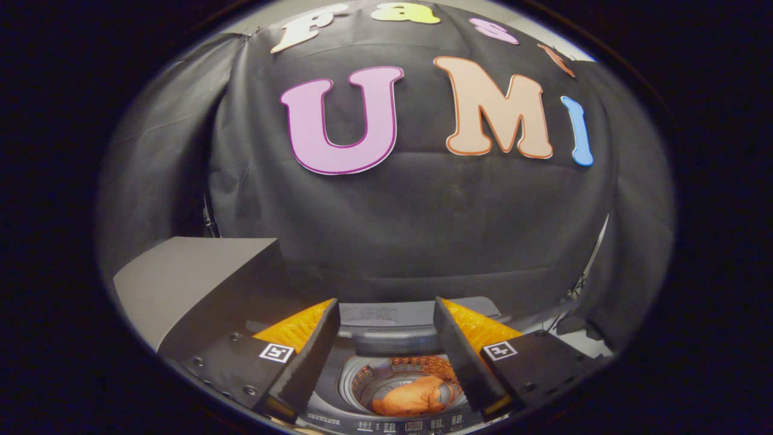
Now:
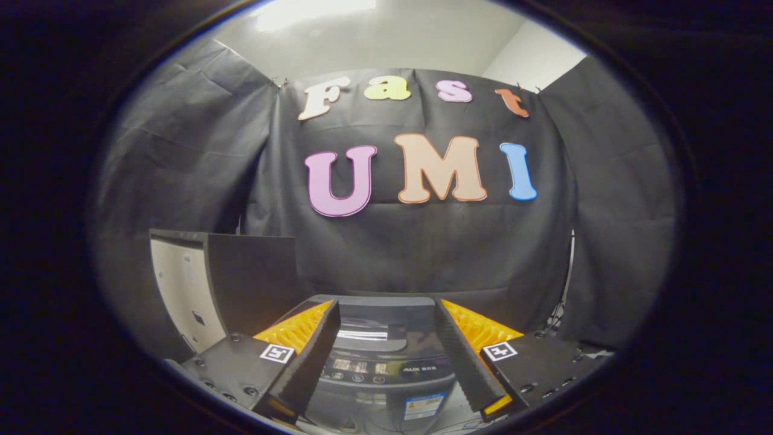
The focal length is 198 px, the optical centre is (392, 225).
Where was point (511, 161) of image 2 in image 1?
[573, 118]
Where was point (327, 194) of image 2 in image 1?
[322, 141]
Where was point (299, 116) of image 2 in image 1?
[273, 49]
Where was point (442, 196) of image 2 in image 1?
[506, 147]
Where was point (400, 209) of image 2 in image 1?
[445, 163]
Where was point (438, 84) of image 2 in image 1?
[472, 20]
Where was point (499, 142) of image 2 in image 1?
[559, 94]
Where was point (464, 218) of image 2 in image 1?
[525, 180]
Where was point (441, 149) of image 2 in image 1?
[501, 84]
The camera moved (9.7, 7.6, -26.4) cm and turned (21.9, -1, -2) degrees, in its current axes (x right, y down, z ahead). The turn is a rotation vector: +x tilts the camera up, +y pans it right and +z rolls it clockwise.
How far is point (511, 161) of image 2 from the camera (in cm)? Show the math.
Match in image 1: (573, 118)
Lens distortion: too large to triangulate
Depth by eye: about 70.5 cm
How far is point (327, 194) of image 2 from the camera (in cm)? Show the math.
Match in image 1: (322, 141)
Lens distortion: too large to triangulate
Depth by eye: about 74.1 cm
